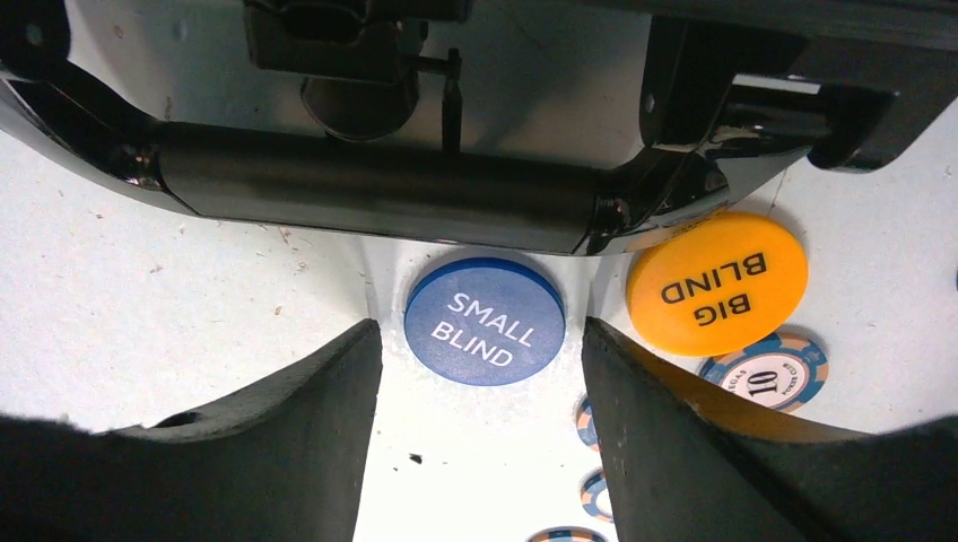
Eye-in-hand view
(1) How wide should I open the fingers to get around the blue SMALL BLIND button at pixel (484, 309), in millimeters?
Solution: 47 mm, roughly.
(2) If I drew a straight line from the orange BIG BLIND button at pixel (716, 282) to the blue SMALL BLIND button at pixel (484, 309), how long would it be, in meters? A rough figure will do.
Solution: approx 0.07 m
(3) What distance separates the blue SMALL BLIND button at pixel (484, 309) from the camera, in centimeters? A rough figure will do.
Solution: It's about 14 cm away.
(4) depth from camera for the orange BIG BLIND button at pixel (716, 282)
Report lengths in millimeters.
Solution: It's roughly 134 mm from the lens.
